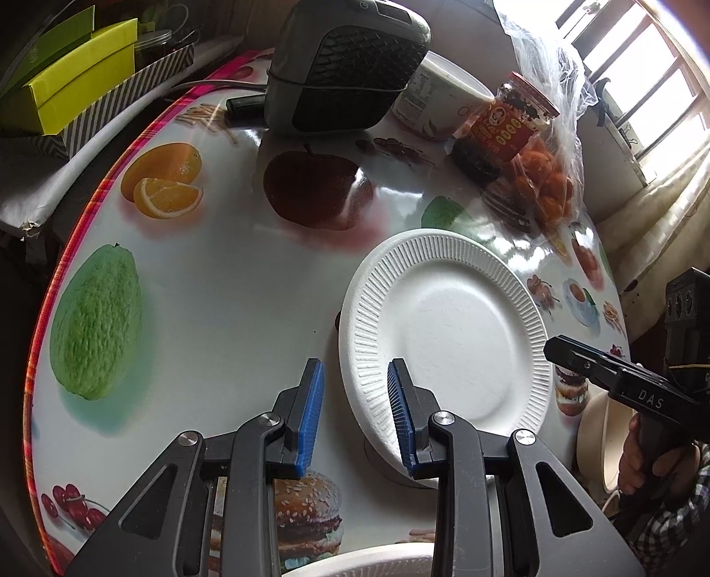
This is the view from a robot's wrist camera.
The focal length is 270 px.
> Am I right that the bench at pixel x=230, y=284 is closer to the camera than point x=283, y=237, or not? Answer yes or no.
yes
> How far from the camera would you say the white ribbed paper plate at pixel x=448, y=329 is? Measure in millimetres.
~172 millimetres
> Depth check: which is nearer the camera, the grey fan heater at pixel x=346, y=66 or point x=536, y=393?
the grey fan heater at pixel x=346, y=66
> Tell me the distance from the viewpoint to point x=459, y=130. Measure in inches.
~10.4 inches
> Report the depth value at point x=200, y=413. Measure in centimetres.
~11.1 centimetres
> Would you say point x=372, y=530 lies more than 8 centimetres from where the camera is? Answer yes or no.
yes
